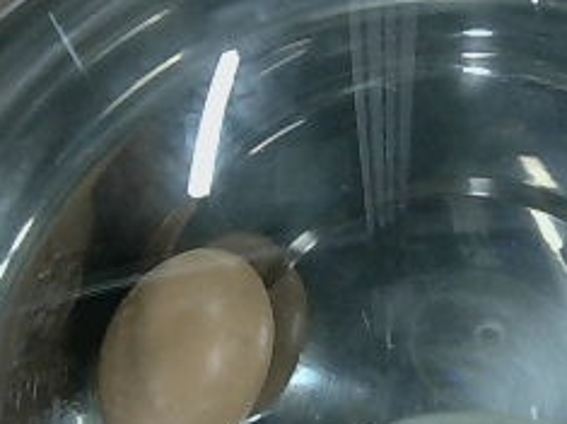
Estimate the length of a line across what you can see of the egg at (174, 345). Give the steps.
Actual size ~ 4.3 cm
Edges: (125, 296), (244, 415)
Apparent size = sqrt((244 - 125)**2 + (415 - 296)**2) = 168 px
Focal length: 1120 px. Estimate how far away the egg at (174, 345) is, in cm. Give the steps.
Distance = focal length * actual size / apparent size = 1120 * 4.3 / 168 = 28.7 cm
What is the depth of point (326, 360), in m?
0.305
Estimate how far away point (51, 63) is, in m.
0.205
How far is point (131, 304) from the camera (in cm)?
27.8
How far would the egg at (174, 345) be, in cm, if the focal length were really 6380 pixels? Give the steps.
Distance = focal length * actual size / apparent size = 6380 * 4.3 / 168 = 163.3 cm
